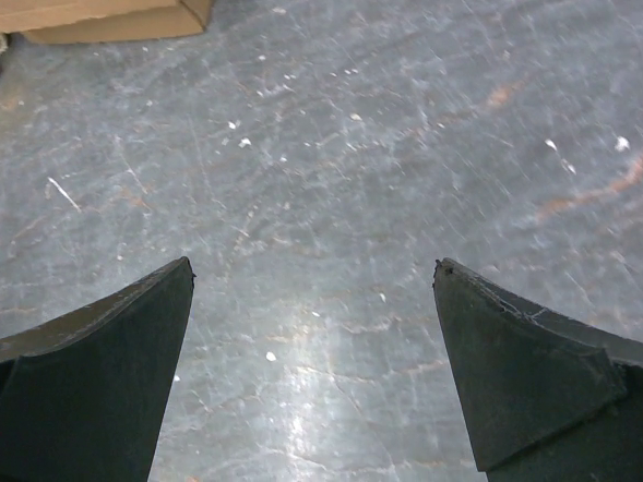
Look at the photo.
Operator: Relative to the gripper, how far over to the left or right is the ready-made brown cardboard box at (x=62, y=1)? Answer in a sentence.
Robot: I'd say 24.6 cm to the left.
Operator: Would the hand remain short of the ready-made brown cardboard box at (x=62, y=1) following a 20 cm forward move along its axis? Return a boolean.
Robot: True
